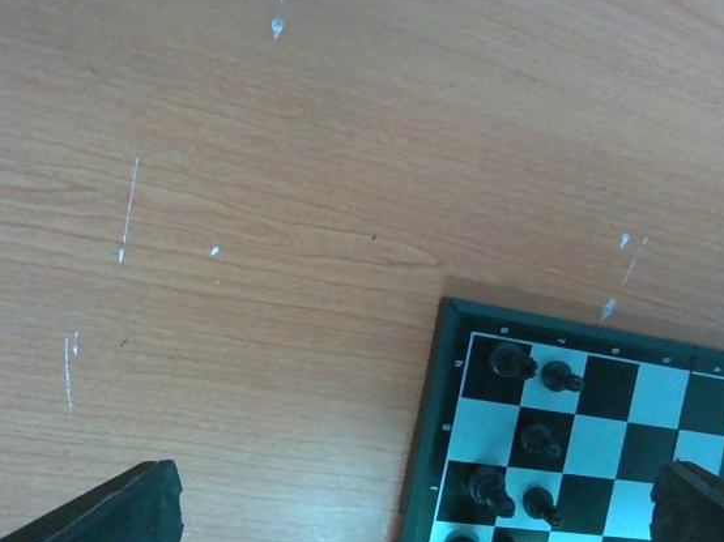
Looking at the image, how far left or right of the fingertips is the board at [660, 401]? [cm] 13.2 centimeters to the right.
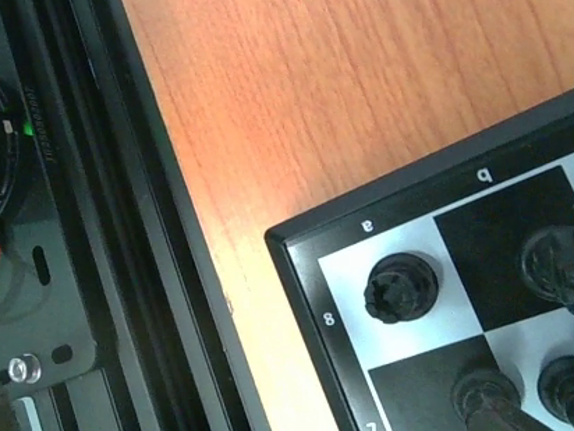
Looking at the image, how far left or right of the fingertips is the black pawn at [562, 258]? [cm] 6.1 centimeters to the right.
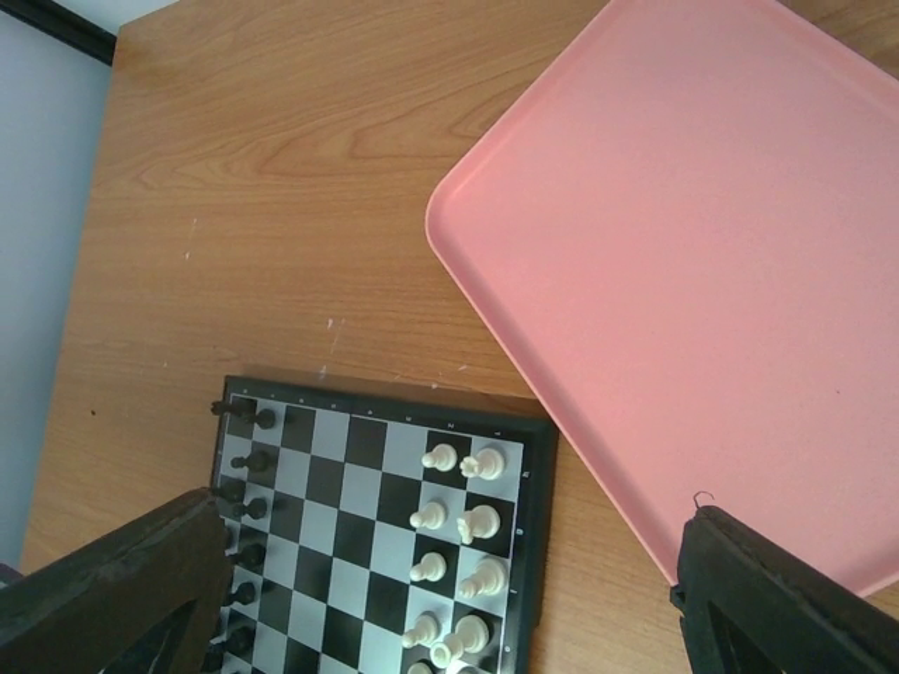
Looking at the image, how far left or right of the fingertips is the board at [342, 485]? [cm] 7.8 centimeters to the left.
